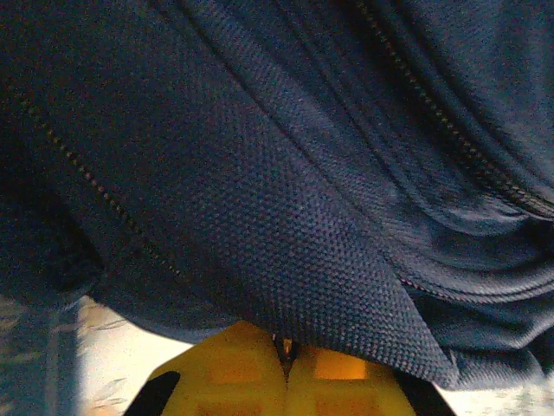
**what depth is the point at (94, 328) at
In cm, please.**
~14.1 cm.

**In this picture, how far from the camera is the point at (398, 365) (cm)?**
~6.2 cm.

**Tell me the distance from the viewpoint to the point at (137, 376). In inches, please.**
~5.6 in.

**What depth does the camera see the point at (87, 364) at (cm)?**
~13.8 cm.

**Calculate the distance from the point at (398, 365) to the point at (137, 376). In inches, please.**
~4.9 in.

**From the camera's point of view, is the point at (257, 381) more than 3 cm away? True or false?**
True.

